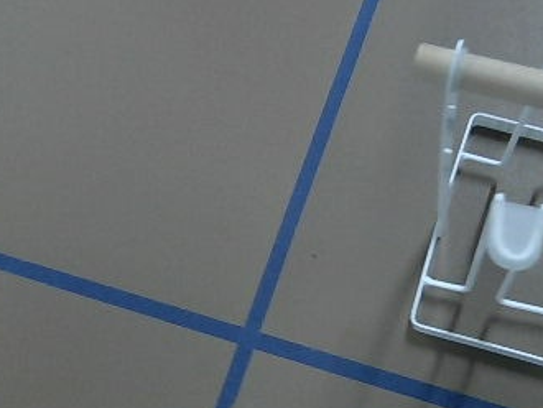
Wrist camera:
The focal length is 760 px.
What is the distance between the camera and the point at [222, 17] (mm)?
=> 510 mm
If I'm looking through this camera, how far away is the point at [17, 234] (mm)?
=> 485 mm
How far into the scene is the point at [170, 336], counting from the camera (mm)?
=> 442 mm
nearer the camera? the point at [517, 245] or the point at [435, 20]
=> The point at [517, 245]
